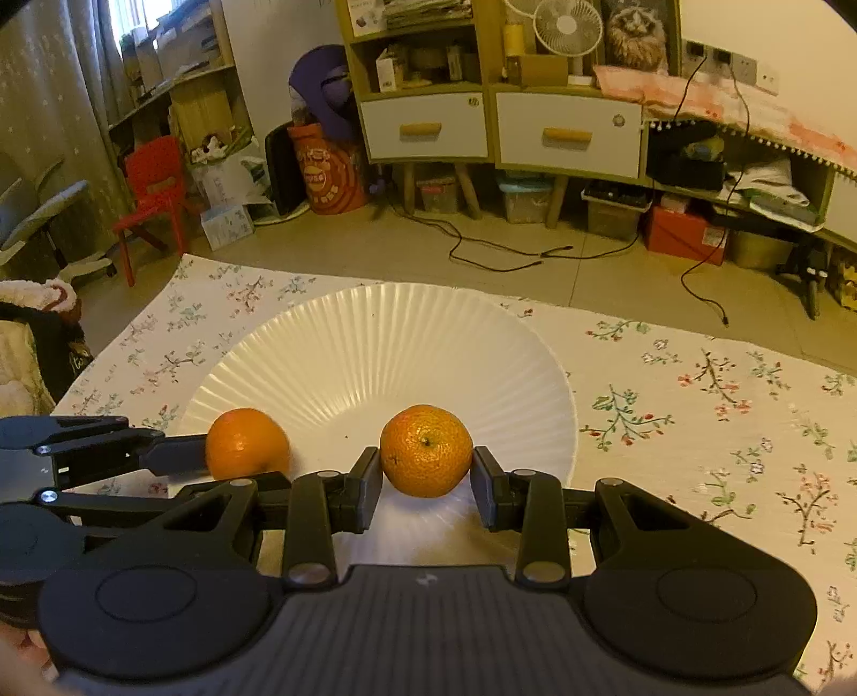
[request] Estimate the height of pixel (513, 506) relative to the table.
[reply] 9.1 cm
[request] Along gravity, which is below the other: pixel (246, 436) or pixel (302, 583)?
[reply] pixel (246, 436)
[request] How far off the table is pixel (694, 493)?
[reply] 0.0 cm
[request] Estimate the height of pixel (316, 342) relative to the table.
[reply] 2.7 cm
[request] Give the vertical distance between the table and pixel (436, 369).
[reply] 1.6 cm
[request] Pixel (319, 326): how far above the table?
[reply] 3.2 cm
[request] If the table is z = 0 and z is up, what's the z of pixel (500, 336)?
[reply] 3.2 cm
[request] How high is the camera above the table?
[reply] 18.8 cm
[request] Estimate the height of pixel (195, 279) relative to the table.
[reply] 0.0 cm
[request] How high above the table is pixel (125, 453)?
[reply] 7.7 cm
